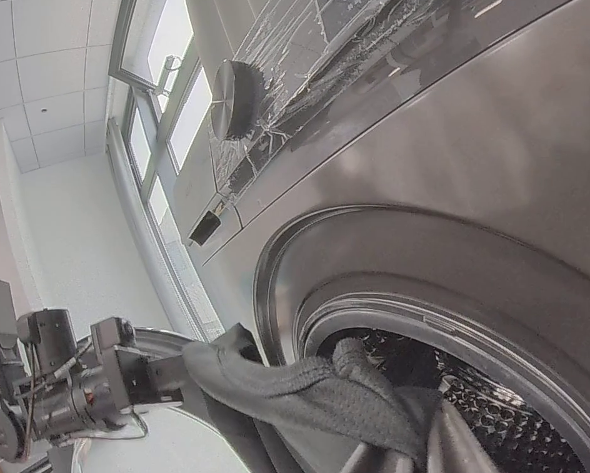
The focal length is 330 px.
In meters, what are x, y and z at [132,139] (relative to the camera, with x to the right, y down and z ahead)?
(-1.891, -1.050, 3.649)

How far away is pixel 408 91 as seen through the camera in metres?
0.132

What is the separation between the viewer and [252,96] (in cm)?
22.7

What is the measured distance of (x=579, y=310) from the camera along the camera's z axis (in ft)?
0.336

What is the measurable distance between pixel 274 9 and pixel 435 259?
190 millimetres

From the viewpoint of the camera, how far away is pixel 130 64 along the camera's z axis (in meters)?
2.673

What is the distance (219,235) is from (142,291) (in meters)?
3.744

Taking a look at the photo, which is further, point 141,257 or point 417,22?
point 141,257

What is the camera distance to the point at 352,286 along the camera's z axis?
0.236 m

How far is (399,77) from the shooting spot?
13.3cm

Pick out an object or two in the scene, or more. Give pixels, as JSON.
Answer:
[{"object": "cloth", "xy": [322, 390]}, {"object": "steel drum", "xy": [510, 422]}]

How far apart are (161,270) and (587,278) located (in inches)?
153.20

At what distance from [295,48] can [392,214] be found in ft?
0.367

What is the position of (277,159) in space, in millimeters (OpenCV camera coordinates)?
(-14, -53, 231)

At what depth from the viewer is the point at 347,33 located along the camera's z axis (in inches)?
5.46

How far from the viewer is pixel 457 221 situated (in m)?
0.138

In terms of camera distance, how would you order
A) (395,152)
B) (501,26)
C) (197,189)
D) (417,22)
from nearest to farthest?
(501,26) → (417,22) → (395,152) → (197,189)

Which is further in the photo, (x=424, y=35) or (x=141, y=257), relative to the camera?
(x=141, y=257)
